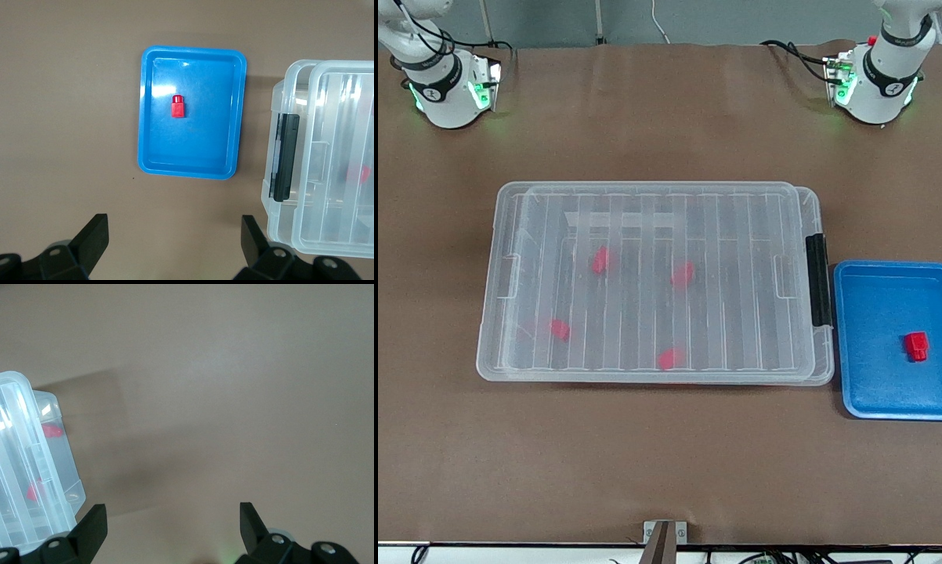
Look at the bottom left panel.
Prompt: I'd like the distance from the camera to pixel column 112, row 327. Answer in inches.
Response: Approximately 23.6 in

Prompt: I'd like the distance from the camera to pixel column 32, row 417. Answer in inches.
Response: Approximately 17.8 in

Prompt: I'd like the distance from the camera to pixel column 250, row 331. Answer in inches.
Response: Approximately 23.5 in

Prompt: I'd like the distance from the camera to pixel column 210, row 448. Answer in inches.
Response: Approximately 25.4 in

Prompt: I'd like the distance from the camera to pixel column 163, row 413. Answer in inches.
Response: Approximately 24.8 in

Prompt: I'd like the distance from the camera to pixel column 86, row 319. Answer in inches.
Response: Approximately 23.5 in

